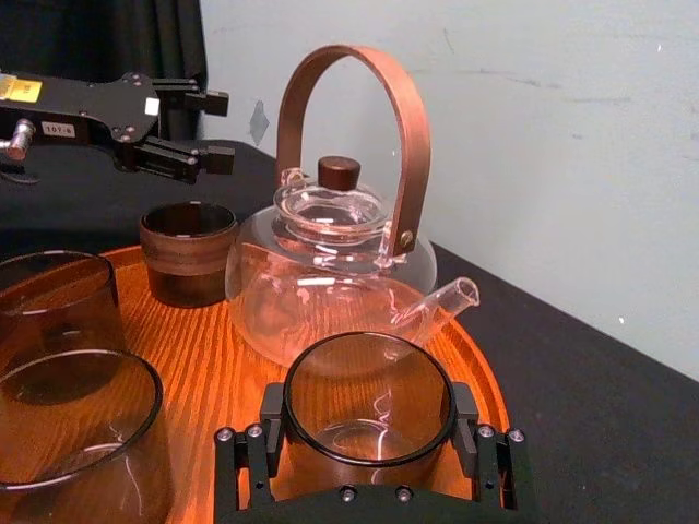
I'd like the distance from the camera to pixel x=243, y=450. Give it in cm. 15.2 centimeters.
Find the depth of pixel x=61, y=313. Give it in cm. 20.7 centimeters.
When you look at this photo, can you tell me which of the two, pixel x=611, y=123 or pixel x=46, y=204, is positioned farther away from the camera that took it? Pixel x=46, y=204.
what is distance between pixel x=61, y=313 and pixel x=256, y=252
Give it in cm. 10.2 centimeters.
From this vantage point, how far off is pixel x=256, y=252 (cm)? 25.7 centimeters.
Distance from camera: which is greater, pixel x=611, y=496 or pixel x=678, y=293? Pixel x=678, y=293.
